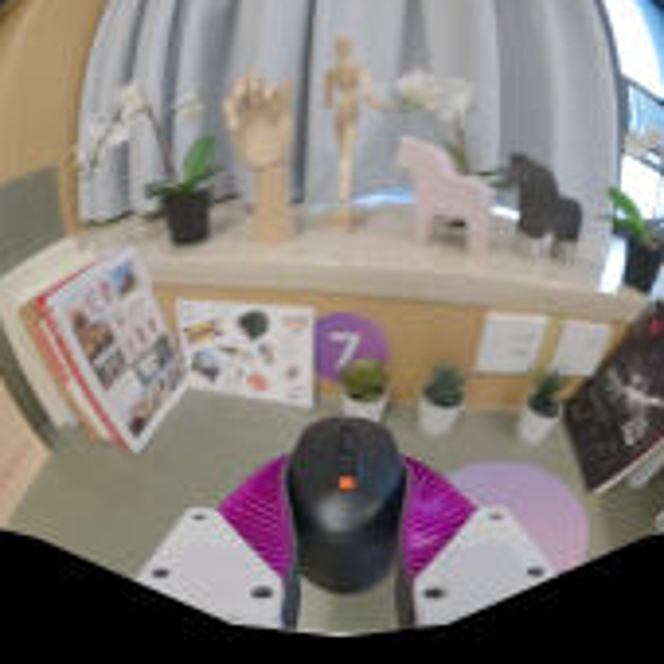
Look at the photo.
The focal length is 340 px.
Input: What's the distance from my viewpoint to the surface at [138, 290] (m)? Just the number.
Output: 0.438
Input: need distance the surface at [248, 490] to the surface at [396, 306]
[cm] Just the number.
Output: 33.4
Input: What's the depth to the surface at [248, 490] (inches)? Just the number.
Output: 4.7
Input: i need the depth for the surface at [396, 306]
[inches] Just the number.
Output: 16.5
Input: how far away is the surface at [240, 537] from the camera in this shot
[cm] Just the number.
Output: 8.9
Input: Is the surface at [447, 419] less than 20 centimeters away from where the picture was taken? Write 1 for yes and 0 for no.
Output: 0
